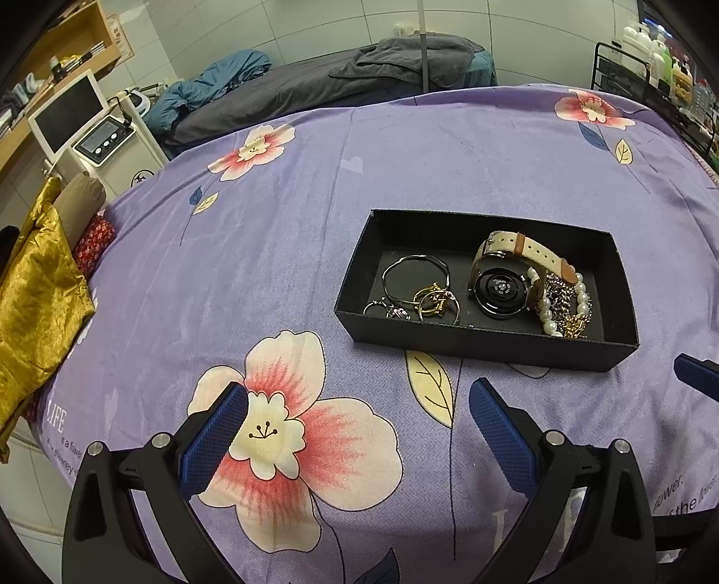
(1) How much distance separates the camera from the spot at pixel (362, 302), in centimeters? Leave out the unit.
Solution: 20.7
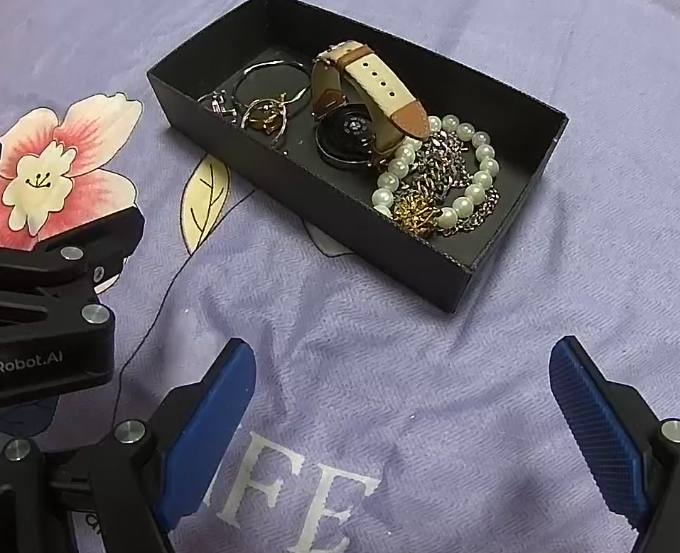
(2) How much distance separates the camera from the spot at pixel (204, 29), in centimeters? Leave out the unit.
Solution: 21.4
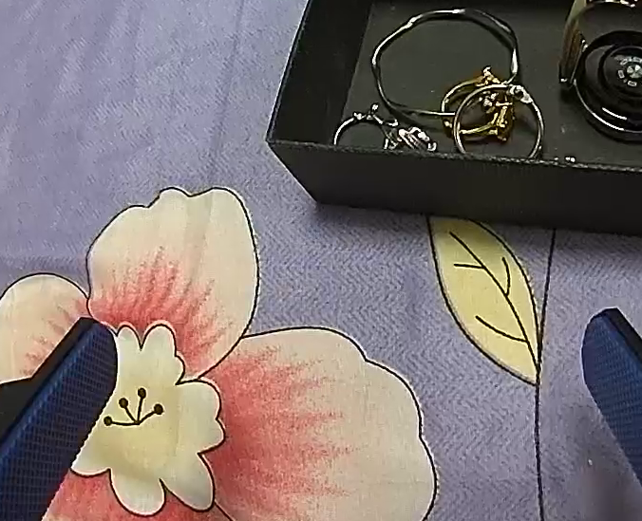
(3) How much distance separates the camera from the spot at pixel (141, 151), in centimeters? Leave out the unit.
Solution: 21.8
